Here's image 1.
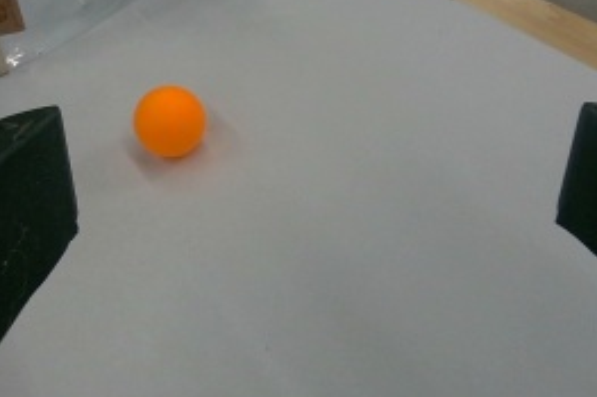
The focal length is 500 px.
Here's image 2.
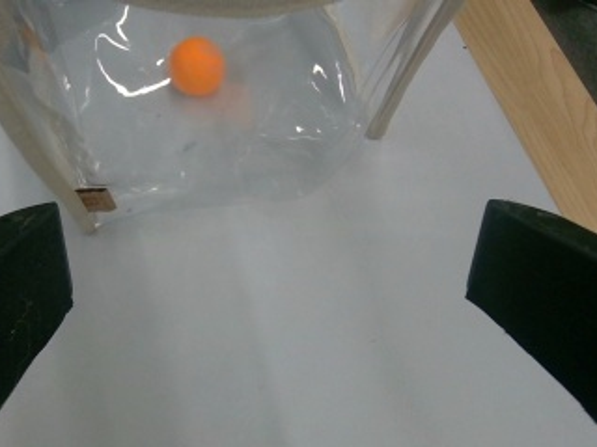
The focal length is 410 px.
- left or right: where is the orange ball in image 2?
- Left.
